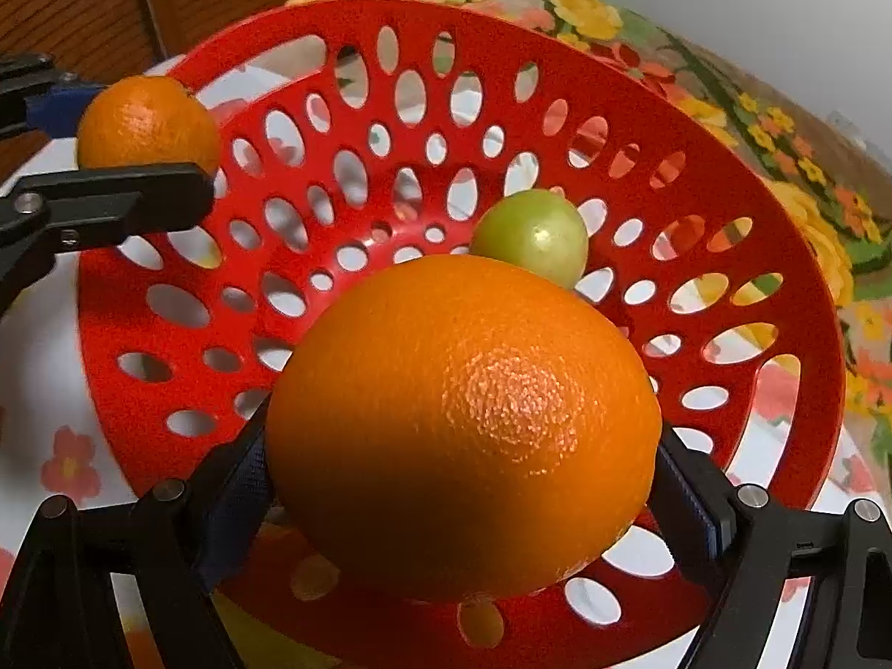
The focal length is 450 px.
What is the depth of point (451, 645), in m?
0.070
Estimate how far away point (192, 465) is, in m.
0.097
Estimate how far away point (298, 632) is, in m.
0.064
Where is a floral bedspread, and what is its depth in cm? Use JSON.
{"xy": [830, 186], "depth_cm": 72.9}
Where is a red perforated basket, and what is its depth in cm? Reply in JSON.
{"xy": [315, 213], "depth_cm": 19.9}
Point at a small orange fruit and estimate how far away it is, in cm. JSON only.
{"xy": [465, 427], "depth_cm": 6.8}
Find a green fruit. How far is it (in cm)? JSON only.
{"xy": [534, 229], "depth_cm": 17.7}
